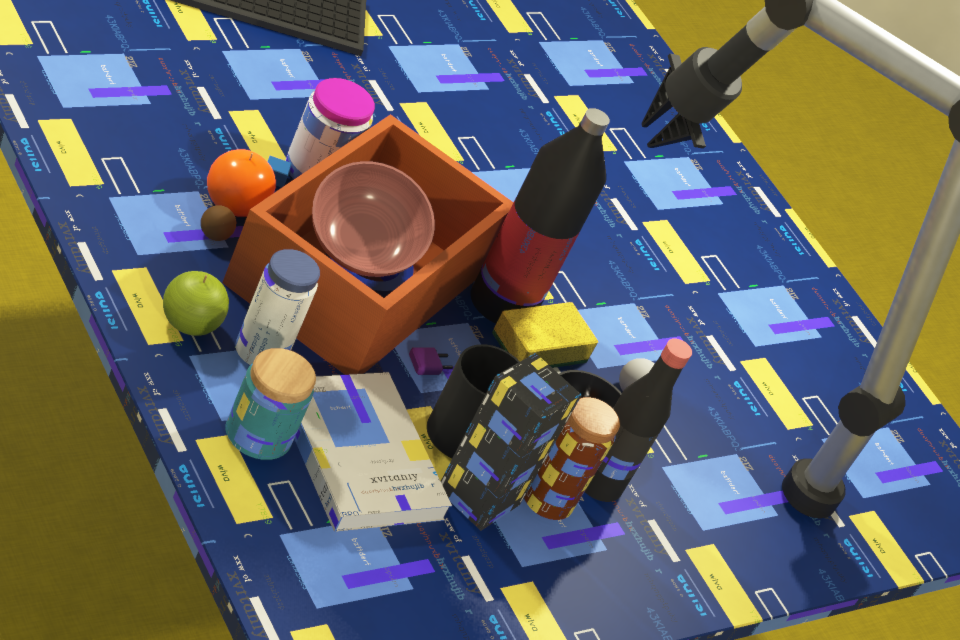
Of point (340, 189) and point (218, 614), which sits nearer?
point (340, 189)

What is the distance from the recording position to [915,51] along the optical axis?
2233mm

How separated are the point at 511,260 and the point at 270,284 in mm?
351

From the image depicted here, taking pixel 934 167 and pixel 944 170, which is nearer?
pixel 944 170

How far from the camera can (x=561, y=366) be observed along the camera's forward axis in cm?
253.3

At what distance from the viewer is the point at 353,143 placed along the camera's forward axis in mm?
2504

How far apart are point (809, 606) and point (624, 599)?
9.59 inches

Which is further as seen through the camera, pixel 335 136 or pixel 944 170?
pixel 335 136

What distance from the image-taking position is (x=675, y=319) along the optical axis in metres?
2.682

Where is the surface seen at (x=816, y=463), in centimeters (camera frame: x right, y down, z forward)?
(40.6, 17.3, 247.6)

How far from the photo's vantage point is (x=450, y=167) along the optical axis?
8.346 feet

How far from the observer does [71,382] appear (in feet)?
10.500

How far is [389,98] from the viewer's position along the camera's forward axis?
2.803 metres

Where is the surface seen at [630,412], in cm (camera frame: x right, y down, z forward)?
(16.9, 10.4, 230.4)

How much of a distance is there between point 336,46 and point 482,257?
461 mm

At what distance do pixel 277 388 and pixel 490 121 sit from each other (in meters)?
0.790

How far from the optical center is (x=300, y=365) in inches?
87.19
